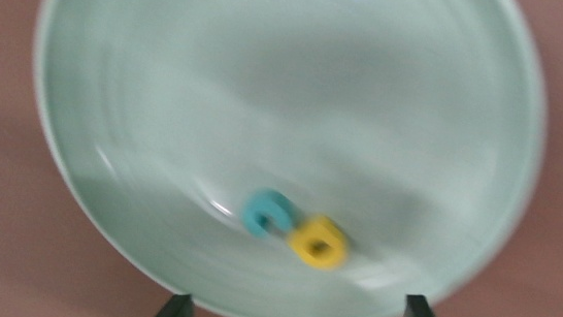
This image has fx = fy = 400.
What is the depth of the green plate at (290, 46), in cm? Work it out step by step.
Actual size ~ 19.4 cm
Opposite edges: (41, 117), (543, 117)
Size in pixels = 543 - 41 = 502 px
Depth = focal length * actual size / size in pixels = 400 * 19.4 / 502 = 15.5 cm
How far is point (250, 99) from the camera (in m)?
0.175
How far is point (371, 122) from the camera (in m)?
0.173
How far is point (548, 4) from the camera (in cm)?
14.7
